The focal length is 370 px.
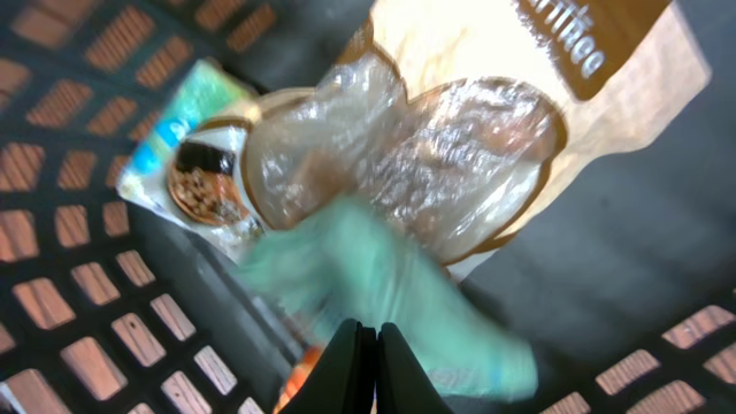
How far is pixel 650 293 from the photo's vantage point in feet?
0.604

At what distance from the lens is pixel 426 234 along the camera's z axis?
0.178 metres

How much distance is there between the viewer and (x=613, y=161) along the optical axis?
0.601 feet

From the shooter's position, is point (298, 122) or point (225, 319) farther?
point (225, 319)

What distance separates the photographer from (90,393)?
0.147 metres

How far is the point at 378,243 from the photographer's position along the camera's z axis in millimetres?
161

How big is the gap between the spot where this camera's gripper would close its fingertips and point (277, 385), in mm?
142

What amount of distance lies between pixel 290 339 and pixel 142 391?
0.237ft

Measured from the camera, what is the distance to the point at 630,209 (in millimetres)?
184

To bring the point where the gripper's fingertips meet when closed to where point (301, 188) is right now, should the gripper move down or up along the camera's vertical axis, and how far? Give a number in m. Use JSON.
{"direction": "up", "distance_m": 0.043}

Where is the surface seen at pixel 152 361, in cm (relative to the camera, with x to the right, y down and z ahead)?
(-10.2, 7.2, 17.5)

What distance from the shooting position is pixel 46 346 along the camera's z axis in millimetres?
145

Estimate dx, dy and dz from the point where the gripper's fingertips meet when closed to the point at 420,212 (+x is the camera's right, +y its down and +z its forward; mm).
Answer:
(25, -32, 78)

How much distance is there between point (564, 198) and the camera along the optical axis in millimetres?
188

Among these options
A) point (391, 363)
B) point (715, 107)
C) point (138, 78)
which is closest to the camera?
point (391, 363)

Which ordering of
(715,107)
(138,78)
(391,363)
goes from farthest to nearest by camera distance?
1. (715,107)
2. (138,78)
3. (391,363)

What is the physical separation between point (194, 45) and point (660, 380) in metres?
0.246

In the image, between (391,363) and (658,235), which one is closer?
(391,363)

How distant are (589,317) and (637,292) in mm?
26

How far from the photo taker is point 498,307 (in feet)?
0.644

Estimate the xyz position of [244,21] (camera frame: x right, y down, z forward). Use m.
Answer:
(-0.056, -0.084, 0.166)

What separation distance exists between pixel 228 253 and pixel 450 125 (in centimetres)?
12.5

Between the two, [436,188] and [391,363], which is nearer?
[391,363]

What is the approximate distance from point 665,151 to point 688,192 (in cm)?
2.3

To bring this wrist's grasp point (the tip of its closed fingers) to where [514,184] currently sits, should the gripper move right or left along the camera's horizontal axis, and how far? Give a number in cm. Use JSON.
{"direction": "right", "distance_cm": 6.8}

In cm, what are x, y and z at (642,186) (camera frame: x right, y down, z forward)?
(13.5, -1.1, 18.3)

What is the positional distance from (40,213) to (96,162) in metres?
0.030
